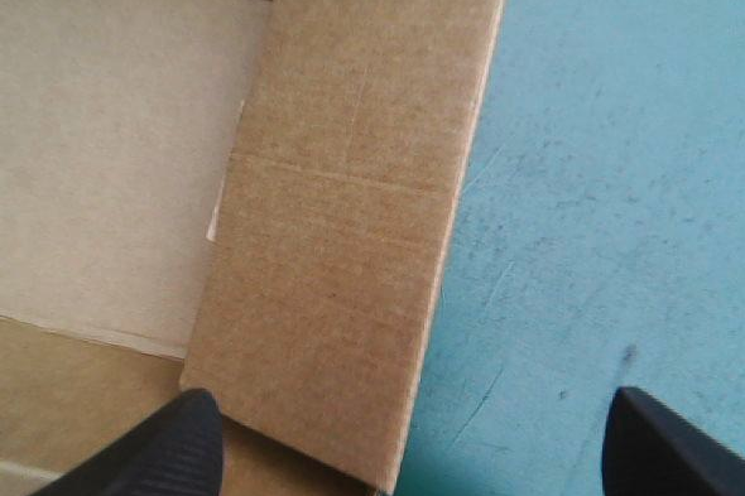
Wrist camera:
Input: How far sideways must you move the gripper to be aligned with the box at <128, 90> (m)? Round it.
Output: Left by 0.13 metres
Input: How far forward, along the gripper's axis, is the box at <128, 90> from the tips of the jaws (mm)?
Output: 208 millimetres
